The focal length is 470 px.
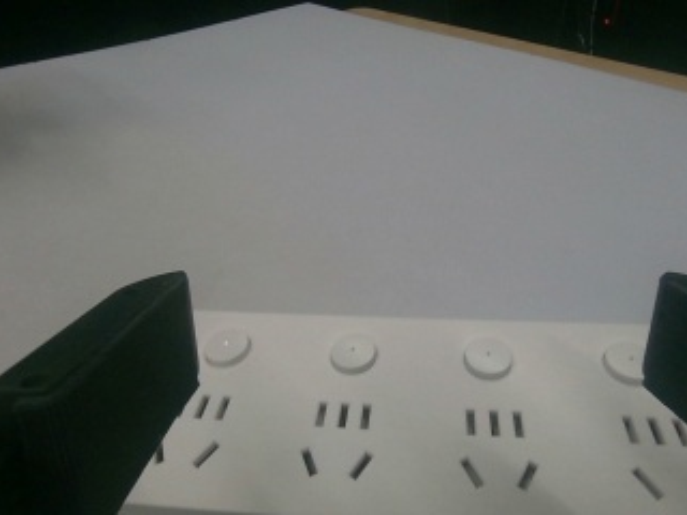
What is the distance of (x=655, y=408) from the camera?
11.4 centimetres

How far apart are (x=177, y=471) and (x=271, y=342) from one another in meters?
0.06

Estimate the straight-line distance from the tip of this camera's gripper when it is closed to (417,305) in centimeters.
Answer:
9.8

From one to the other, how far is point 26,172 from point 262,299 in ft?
0.74

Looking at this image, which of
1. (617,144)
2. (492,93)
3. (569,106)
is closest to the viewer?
(617,144)

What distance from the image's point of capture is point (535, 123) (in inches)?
13.62

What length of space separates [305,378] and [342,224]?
130mm

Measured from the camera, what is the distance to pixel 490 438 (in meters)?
0.12

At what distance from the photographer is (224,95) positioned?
0.42m

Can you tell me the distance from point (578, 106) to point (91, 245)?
361 millimetres

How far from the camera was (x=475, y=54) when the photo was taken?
48.1 centimetres

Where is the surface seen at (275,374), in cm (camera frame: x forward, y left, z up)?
(14.5, 2.1, -3.6)

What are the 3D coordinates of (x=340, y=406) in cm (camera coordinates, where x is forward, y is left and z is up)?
(13.4, 0.1, -4.3)

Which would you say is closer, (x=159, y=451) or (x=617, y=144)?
(x=159, y=451)

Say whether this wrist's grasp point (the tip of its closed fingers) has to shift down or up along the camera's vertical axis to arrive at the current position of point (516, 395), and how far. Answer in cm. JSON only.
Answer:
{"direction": "down", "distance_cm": 3.3}

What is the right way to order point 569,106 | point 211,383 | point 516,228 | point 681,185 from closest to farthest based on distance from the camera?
point 211,383 → point 516,228 → point 681,185 → point 569,106

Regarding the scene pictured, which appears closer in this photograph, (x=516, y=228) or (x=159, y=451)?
(x=159, y=451)

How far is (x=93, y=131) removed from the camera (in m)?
0.38

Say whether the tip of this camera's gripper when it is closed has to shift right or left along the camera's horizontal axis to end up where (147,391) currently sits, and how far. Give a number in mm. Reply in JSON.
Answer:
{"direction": "left", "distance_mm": 44}

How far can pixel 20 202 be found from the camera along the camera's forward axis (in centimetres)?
29.8

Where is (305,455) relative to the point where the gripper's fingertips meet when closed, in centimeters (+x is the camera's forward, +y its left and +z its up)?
(1.1, 2.4, -4.6)

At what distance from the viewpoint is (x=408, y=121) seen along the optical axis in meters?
0.36

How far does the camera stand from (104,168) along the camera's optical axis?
327 millimetres

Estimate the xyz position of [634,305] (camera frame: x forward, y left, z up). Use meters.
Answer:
(0.197, -0.127, -0.021)

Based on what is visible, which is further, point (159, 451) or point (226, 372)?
point (226, 372)

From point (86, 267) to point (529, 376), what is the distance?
217 mm

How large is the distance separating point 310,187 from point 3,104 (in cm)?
33.8
